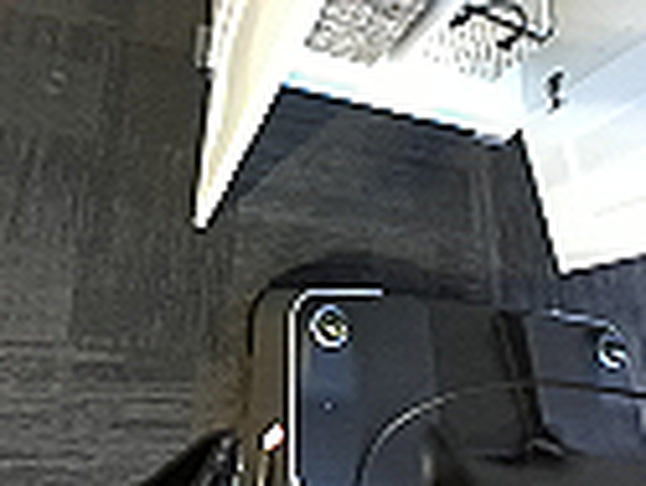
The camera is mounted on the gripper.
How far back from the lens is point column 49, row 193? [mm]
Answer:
795 mm
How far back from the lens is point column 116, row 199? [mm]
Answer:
839 mm
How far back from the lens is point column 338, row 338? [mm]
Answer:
642 mm
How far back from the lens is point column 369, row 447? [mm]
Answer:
613 mm
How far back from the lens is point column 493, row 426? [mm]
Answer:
733 mm
